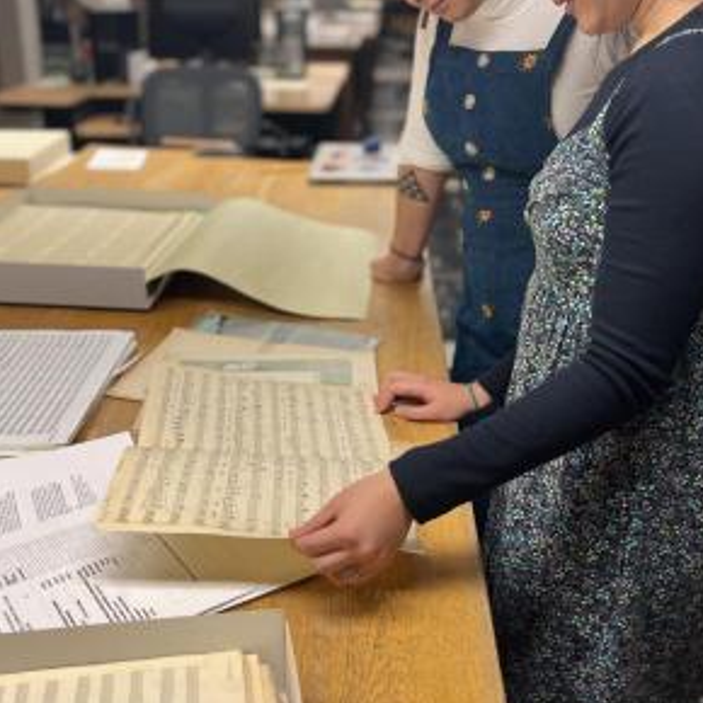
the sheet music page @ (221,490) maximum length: 0.31 m
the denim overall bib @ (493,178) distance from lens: 1.98 m
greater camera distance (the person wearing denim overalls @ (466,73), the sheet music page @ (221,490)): the person wearing denim overalls
